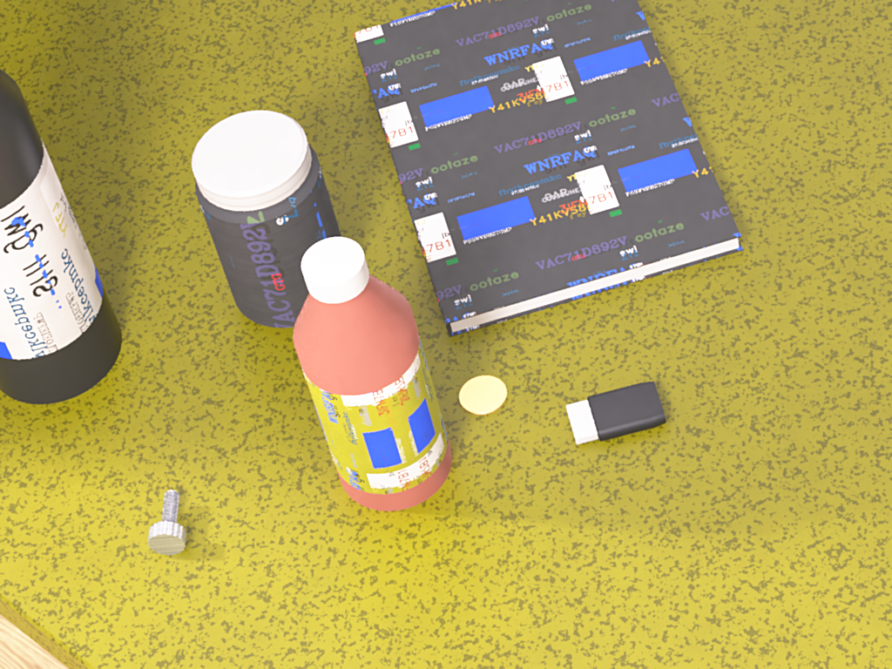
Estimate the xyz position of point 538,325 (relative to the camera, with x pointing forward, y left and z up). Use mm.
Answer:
(1346, -50, 5)

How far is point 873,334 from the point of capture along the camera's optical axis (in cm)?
130.4

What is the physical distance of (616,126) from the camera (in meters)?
1.41

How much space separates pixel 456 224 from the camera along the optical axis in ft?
4.55

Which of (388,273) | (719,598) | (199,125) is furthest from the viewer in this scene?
(199,125)

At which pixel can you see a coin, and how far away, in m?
(483,395), 1.319 m

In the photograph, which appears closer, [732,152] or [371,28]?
[732,152]

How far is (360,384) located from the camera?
120.4 cm

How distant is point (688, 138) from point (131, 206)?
0.33m

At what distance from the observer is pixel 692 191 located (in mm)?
1373

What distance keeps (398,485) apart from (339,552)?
46mm

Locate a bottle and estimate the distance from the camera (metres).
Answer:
[369, 381], 1.204 metres

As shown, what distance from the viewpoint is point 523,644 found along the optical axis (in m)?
1.22

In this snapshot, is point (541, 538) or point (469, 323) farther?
point (469, 323)

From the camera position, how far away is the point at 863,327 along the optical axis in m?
1.31

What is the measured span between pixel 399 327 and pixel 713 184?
0.829ft

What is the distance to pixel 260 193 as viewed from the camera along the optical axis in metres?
1.29

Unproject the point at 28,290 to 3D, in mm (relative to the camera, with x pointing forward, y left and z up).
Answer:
(1302, 217, 23)

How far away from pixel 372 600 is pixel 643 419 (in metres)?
0.17
